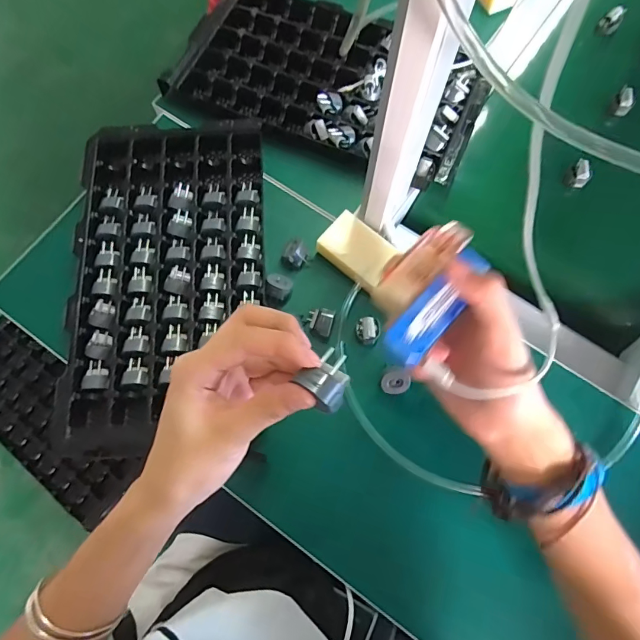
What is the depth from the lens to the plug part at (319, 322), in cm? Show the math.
Opposite edges: (323, 308), (323, 340)
True size parallel to the image plane ≈ 3.3 cm
Size in pixels = 340 - 308 = 32 px
Focal length ≈ 440 px
Depth = focal length * true size / size in pixels = 440 * 3.3 / 32 = 45.4 cm
